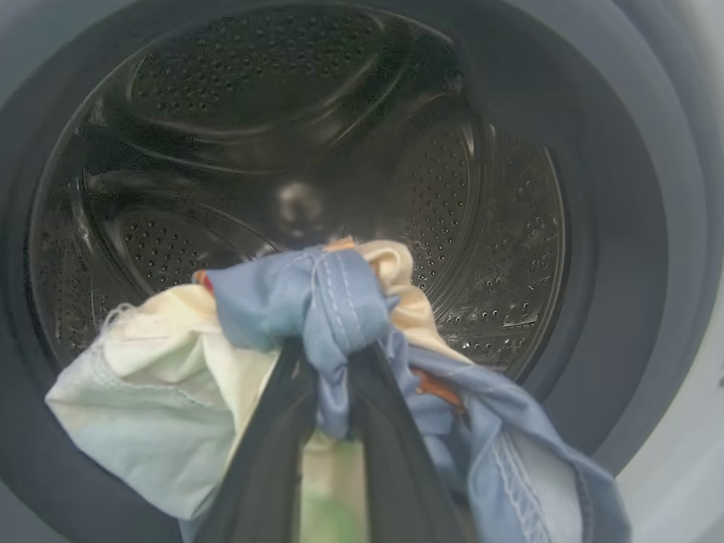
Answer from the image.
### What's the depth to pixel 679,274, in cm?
14.1 centimetres.

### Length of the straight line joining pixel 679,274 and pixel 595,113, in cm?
7.1 centimetres.

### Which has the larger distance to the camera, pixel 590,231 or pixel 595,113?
Pixel 590,231.

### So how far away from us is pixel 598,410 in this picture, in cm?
19.0 centimetres.

